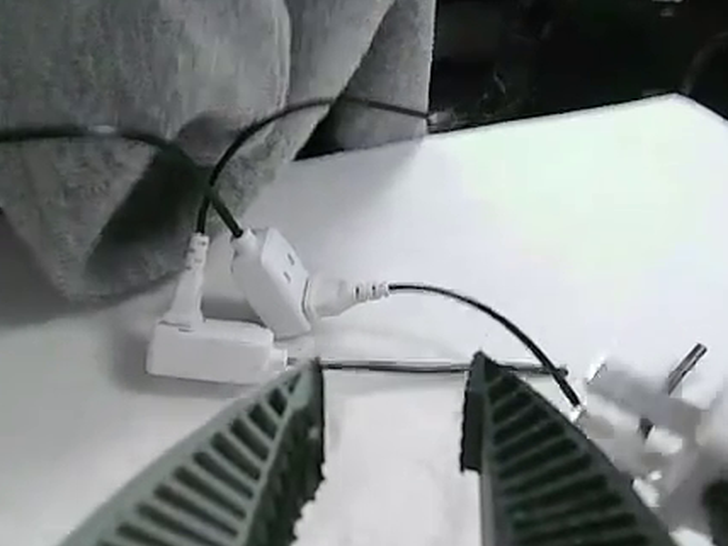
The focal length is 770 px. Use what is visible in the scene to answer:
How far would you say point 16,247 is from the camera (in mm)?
338

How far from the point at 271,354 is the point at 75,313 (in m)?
0.082

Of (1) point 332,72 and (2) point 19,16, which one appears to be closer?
(2) point 19,16

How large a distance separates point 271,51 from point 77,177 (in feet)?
0.292

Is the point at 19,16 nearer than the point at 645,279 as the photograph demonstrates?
Yes

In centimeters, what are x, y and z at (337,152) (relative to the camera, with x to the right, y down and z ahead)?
(-1.5, -7.1, 45.0)

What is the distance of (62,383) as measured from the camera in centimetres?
28.5

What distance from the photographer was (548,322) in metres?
0.342

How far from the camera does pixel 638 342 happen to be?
13.44 inches

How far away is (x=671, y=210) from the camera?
424 mm

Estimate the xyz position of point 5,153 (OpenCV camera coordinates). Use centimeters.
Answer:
(-13.2, -4.4, 28.2)

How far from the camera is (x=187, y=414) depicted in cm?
28.1

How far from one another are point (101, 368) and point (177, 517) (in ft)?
0.707

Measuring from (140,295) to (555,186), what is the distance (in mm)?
231

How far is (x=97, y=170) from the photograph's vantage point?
28.1cm

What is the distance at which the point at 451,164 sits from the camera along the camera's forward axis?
0.427 m

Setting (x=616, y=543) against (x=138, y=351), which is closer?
(x=616, y=543)
